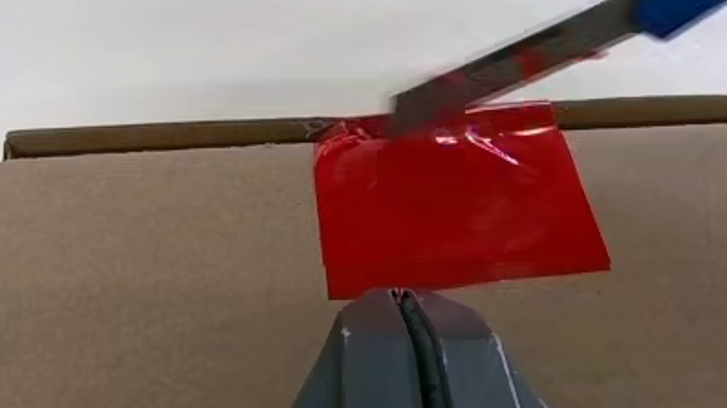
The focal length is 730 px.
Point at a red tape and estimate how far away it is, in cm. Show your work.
Pixel: (477, 202)
Edge pixels: (319, 211), (581, 183)
Size in the image = √((581 − 319)² + (211 − 183)²) = 263 px
True size ≈ 4.5 cm
Depth = focal length × true size ÷ size in the image = 730 × 4.5 ÷ 263 = 12.5 cm
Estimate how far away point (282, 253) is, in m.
0.11
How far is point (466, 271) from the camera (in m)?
0.11
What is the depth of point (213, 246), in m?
0.11
